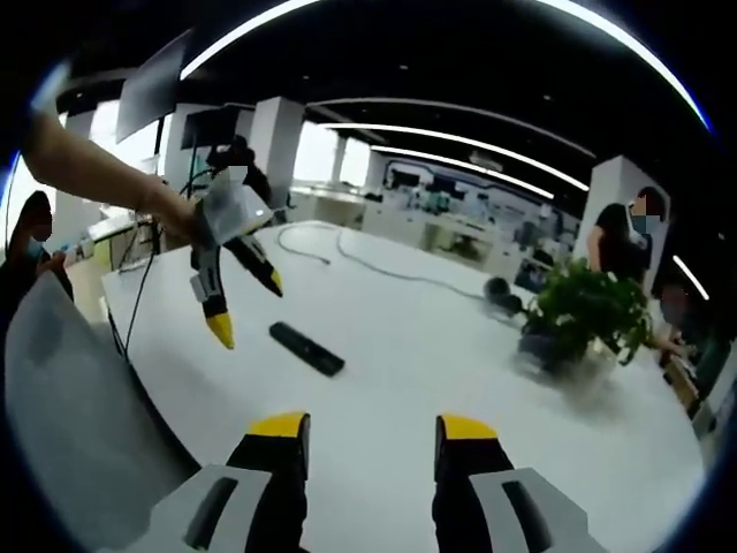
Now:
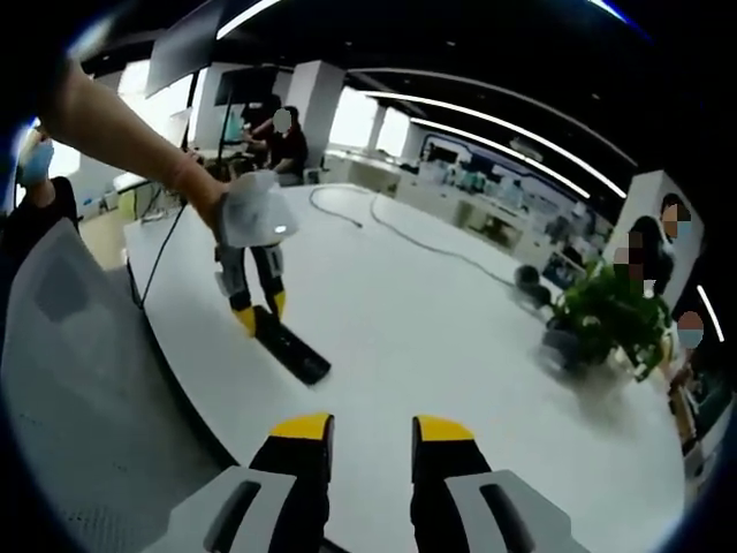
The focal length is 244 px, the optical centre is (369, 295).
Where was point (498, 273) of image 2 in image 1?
[467, 290]
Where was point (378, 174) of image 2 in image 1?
[343, 207]
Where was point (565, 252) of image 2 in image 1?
[536, 256]
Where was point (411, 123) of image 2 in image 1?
[372, 152]
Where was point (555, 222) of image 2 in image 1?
[522, 229]
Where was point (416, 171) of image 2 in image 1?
[380, 199]
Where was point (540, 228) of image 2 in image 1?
[508, 237]
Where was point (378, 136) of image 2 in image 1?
[340, 168]
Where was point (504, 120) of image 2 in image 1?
[462, 136]
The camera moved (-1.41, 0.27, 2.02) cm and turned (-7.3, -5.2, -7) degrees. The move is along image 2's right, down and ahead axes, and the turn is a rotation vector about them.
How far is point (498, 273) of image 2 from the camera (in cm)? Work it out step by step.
Match in image 1: (467, 290)
Lens distortion: too large to triangulate
Depth by eye: about 73.9 cm
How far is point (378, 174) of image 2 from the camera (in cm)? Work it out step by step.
Match in image 1: (343, 207)
Lens distortion: too large to triangulate
Depth by eye: about 283.1 cm
